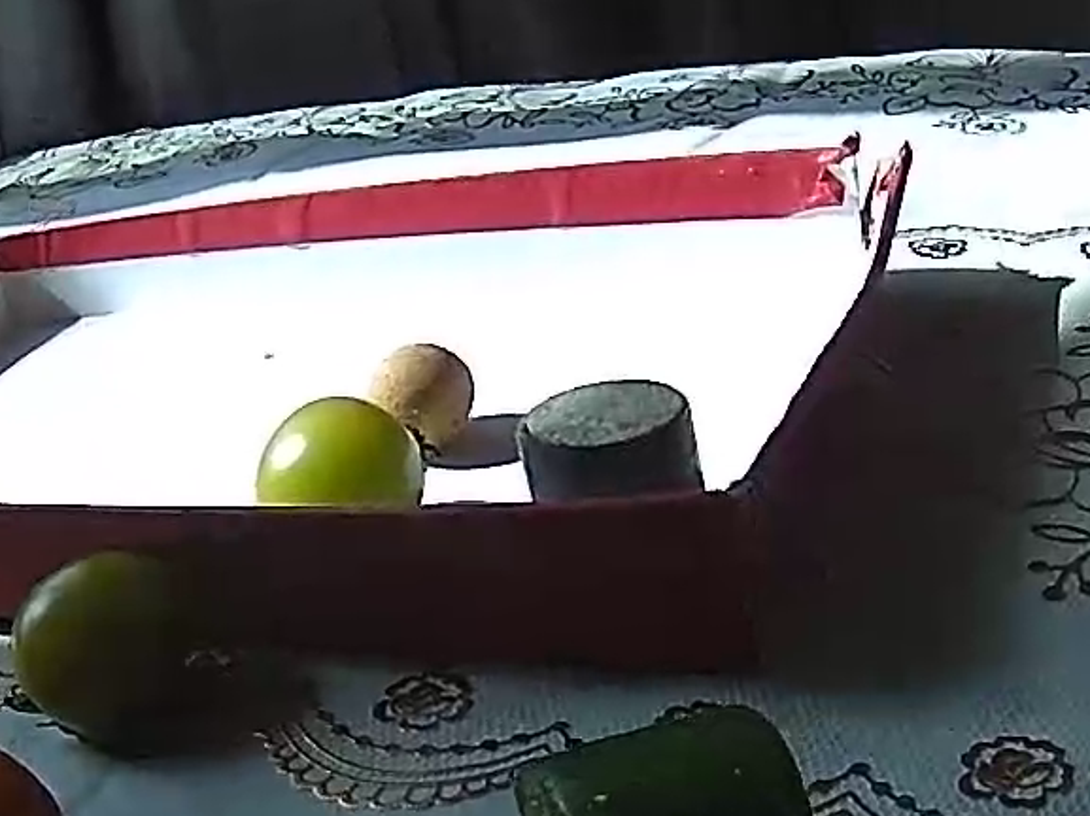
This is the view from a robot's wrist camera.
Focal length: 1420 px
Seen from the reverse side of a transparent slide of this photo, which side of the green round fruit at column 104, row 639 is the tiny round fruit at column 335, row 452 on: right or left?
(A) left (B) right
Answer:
(A) left
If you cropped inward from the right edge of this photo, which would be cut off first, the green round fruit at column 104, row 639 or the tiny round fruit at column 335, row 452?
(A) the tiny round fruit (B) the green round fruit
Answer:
(A) the tiny round fruit
